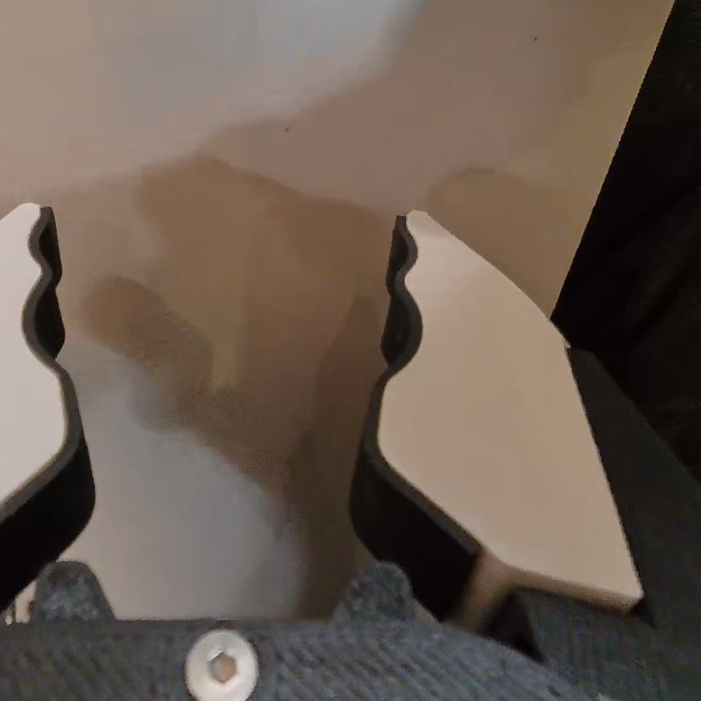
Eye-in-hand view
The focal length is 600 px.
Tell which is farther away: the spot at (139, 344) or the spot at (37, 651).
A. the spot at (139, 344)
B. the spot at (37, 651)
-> A. the spot at (139, 344)
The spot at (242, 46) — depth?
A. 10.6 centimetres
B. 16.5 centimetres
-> B. 16.5 centimetres
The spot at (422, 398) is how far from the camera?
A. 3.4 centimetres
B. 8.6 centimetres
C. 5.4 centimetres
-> B. 8.6 centimetres
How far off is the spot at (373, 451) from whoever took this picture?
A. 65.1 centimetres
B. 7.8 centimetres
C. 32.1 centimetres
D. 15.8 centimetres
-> B. 7.8 centimetres
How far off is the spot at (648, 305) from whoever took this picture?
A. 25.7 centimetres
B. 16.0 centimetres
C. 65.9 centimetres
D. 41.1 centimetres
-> A. 25.7 centimetres
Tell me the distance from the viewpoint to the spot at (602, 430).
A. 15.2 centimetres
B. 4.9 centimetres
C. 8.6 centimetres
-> C. 8.6 centimetres
